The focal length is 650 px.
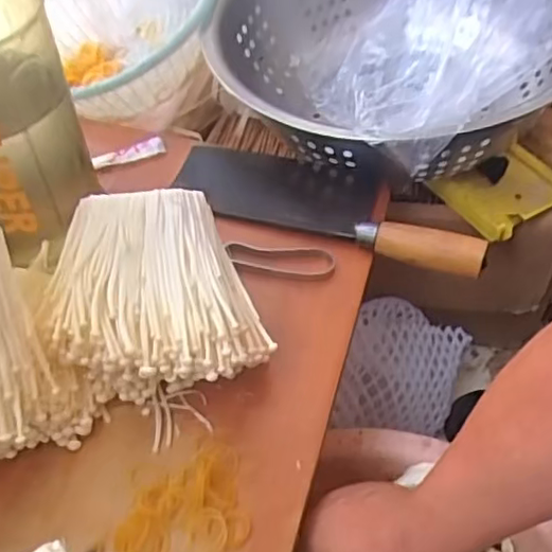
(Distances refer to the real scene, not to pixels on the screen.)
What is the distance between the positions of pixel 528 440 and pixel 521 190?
0.398 m

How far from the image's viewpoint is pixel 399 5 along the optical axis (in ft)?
2.123

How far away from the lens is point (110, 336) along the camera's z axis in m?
0.389

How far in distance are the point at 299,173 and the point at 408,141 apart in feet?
0.429

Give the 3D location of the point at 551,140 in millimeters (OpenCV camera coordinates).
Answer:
(278, -136, 657)

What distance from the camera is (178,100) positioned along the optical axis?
697mm

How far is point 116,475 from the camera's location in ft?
1.357

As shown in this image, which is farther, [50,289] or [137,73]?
[137,73]

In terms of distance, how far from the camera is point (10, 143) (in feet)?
1.334

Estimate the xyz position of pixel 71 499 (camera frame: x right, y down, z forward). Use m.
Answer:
(-0.126, 0.139, 0.404)

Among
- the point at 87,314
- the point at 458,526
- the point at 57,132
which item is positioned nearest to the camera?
the point at 458,526

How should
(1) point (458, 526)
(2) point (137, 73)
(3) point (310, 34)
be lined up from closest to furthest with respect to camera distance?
(1) point (458, 526) → (2) point (137, 73) → (3) point (310, 34)

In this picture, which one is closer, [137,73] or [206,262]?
[206,262]

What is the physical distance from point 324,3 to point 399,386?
1.453 feet

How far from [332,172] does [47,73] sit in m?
0.263

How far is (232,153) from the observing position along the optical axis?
606 mm

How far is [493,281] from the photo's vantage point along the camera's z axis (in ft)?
2.244

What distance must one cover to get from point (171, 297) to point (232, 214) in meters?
0.174

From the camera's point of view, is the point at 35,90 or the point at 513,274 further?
the point at 513,274

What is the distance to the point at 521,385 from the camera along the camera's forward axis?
297 mm

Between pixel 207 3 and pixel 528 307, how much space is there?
0.460 meters

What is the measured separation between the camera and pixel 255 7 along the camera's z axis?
0.712 m

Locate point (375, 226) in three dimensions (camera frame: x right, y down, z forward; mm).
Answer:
(80, -39, 522)
